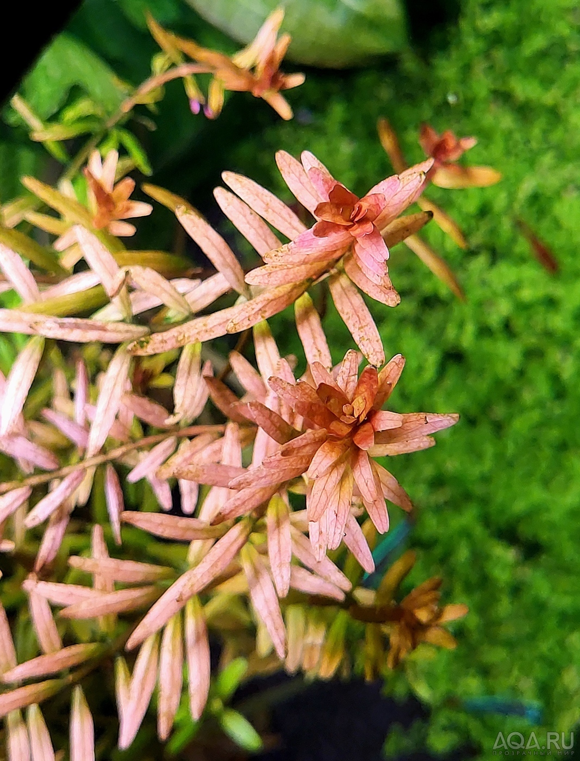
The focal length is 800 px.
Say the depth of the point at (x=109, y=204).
Approximately 106 mm.
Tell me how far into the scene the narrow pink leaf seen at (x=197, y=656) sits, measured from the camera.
It's 98 mm away.
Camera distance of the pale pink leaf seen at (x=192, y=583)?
Its depth is about 91 mm.
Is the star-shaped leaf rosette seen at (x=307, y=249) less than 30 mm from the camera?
No
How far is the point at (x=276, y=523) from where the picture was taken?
The camera is 92 mm from the point at (x=276, y=523).
